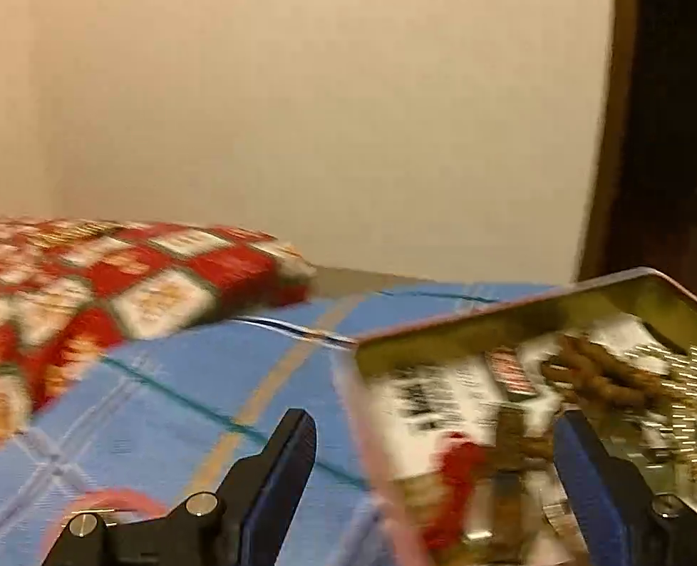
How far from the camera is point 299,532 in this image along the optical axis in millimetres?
162

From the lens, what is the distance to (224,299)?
0.387m

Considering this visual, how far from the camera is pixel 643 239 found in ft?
6.141

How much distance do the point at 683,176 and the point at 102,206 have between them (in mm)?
3275

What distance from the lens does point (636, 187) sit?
7.547 ft

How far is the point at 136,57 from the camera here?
134.3 cm

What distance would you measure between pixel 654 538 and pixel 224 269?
16.42 inches

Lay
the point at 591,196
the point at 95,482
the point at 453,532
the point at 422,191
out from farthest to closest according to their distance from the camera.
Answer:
the point at 422,191 → the point at 591,196 → the point at 95,482 → the point at 453,532

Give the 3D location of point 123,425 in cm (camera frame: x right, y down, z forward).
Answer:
(-12.6, 7.3, 20.8)

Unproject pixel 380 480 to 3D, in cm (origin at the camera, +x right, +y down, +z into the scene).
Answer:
(0.9, 6.6, 13.6)

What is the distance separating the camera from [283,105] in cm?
126.3

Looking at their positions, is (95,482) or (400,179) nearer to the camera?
(95,482)

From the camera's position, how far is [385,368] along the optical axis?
214mm

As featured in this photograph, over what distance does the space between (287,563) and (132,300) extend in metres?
0.283

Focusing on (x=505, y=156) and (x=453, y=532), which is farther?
(x=505, y=156)

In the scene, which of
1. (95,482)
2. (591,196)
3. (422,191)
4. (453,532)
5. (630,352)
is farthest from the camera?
(422,191)

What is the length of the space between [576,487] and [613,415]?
0.318 feet

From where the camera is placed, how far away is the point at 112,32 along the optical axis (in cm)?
132.3

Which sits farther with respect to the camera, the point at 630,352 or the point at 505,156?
the point at 505,156

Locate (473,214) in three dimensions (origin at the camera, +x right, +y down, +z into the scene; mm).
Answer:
(358, -202, 1227)

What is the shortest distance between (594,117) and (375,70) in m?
0.612

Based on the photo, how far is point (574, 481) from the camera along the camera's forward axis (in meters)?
0.087

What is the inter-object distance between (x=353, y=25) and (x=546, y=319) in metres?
1.140
